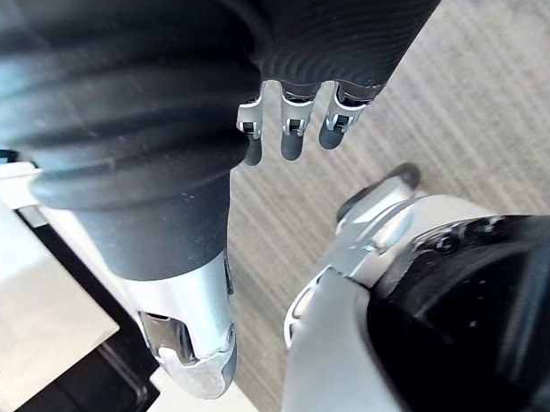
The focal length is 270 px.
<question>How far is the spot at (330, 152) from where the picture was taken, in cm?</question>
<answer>61.8 cm</answer>
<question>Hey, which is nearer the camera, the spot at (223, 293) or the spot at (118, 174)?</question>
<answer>The spot at (118, 174)</answer>
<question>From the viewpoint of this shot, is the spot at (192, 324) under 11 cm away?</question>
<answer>Yes</answer>
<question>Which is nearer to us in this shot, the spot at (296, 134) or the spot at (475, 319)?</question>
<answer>The spot at (475, 319)</answer>
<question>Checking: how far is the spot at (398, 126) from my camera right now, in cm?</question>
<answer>56.3 cm</answer>
